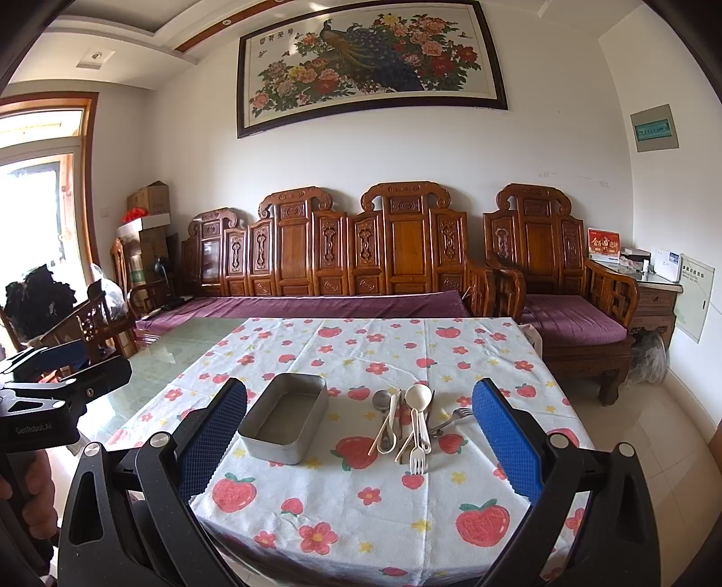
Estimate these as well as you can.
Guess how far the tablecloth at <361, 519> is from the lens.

30.8 cm

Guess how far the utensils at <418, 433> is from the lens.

44.7 cm

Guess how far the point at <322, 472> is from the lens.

39.5 cm

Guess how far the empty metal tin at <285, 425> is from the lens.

50.7 cm

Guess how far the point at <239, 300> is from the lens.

173.0 cm

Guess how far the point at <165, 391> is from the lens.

60.2 cm

